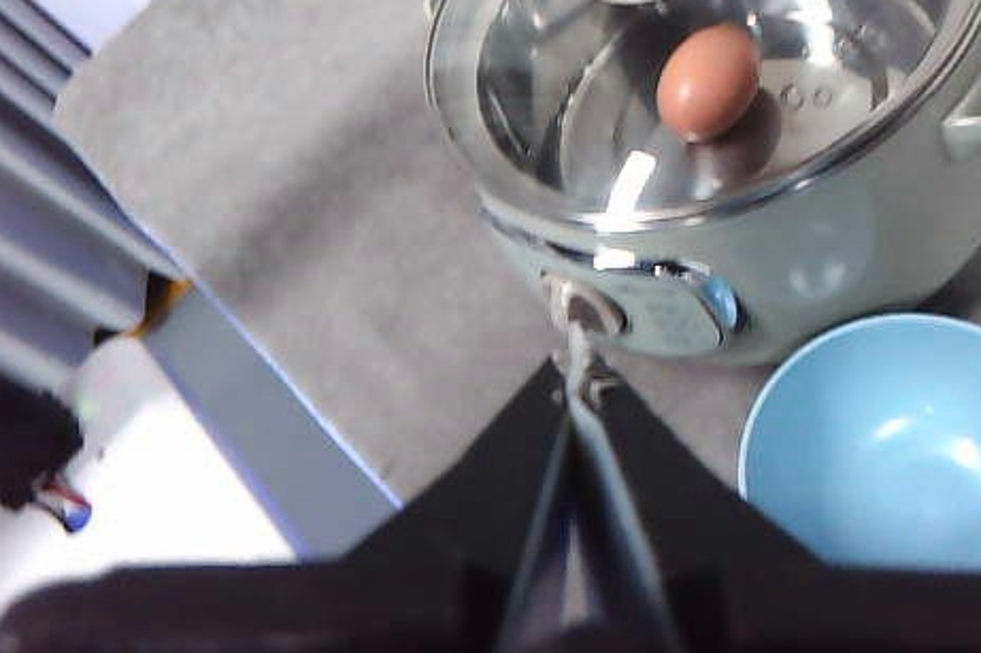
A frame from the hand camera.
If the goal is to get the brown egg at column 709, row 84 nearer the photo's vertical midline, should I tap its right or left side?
right
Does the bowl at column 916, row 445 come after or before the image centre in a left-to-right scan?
after
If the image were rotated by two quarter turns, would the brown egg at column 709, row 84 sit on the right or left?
left
